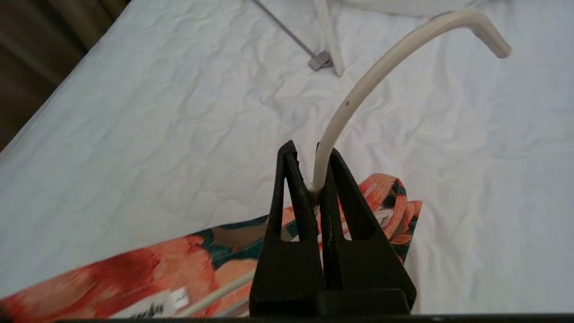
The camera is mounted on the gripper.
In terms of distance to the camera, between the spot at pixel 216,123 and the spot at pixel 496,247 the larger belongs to the spot at pixel 216,123.
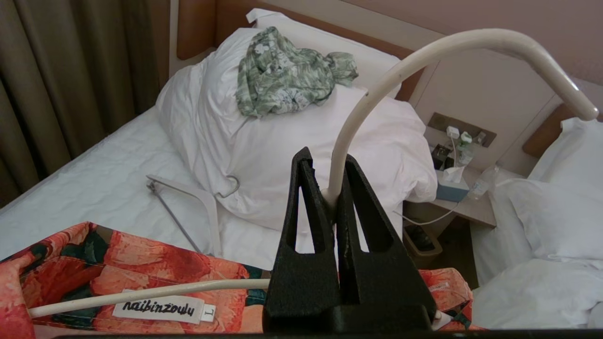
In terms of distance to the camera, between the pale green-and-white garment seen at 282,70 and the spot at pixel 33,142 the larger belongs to the spot at pixel 33,142.
